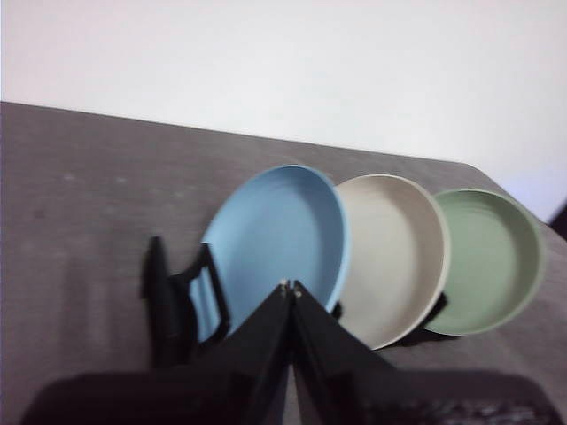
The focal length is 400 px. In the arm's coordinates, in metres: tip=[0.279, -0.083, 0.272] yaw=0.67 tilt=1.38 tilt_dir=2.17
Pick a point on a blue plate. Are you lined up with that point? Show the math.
Blue plate: at (275, 235)
Spot straight below the gripper: below the image
Gap right in the image ≈ 0.037 m
Gap up in the image ≈ 0.249 m
Image right, in the arm's axes = (cos(yaw), sin(yaw)) = (cos(0.67), sin(0.67)) = (0.784, 0.621)
Image up, in the arm's axes = (-sin(yaw), cos(yaw)) = (-0.621, 0.784)
Move = gap right × image right + gap up × image up = 0.037 × (0.784, 0.621) + 0.249 × (-0.621, 0.784) = (-0.126, 0.218) m
New position = tip + move = (0.279, -0.083) + (-0.126, 0.218) = (0.153, 0.135) m
Length of the move = √((-0.126)² + 0.218²) = 0.252 m
Lined up (within 0.02 m)? 0.252 ≥ 0.02, so no
